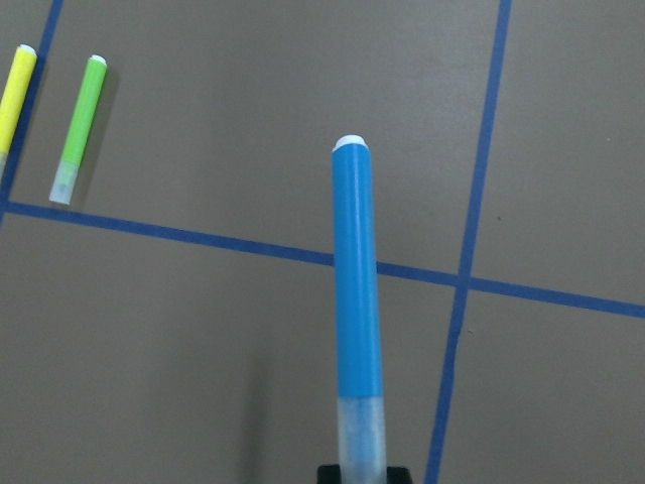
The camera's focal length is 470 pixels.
With the spot at pixel x=381, y=393 as zero, what's the depth of the spot at pixel x=317, y=306?
=> About 22.0 cm.
Say the depth of the spot at pixel x=106, y=362.
=> About 37.2 cm.
Report the point-to-point distance between the spot at pixel x=381, y=393 and the spot at pixel x=176, y=355.
=> About 25.9 cm.
